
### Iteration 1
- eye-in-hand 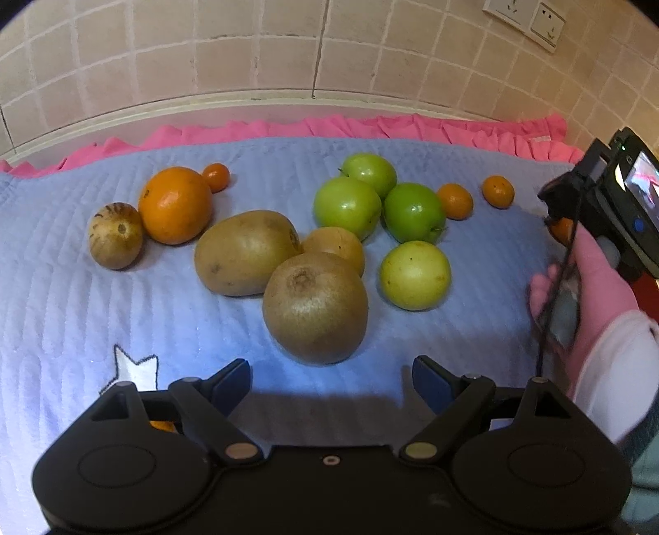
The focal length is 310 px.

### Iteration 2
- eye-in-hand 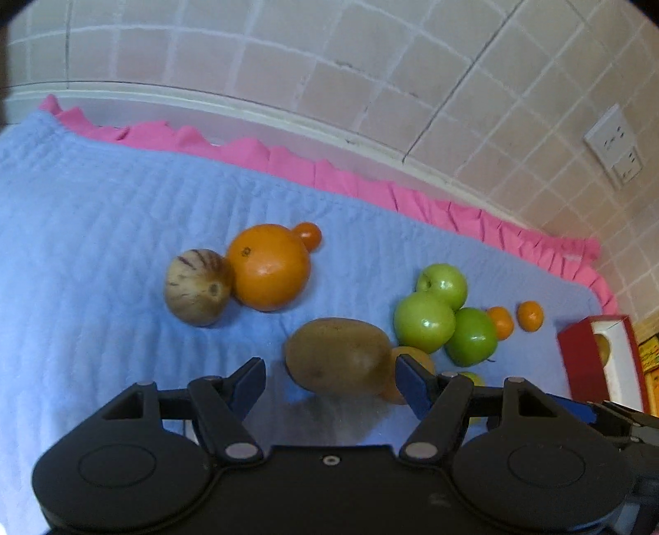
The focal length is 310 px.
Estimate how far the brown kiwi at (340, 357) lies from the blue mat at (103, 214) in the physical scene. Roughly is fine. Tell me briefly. Around 18 cm, point to point.
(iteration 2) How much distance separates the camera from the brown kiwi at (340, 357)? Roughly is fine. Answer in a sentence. It's roughly 17 cm from the lens.
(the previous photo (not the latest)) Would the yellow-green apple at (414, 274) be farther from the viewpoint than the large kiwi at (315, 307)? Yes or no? yes
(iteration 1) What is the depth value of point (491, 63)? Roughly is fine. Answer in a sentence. Its depth is about 32 cm.
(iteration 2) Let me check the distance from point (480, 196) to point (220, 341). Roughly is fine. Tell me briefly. Somewhere around 40 cm.
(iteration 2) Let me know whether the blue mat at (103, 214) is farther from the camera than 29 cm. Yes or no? no
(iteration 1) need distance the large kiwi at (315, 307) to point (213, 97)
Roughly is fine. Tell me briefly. Somewhere around 32 cm.
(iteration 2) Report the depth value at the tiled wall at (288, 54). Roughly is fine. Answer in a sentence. The tiled wall at (288, 54) sits about 24 cm away.
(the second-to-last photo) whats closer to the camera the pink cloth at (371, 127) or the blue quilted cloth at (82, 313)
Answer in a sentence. It's the blue quilted cloth.
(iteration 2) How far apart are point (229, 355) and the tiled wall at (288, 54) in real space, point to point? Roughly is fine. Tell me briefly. Close to 28 cm.
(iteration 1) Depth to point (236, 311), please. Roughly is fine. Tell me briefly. Close to 19 cm.
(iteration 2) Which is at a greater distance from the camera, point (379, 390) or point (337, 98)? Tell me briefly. Point (337, 98), by depth.
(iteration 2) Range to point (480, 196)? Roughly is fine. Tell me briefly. About 40 cm.
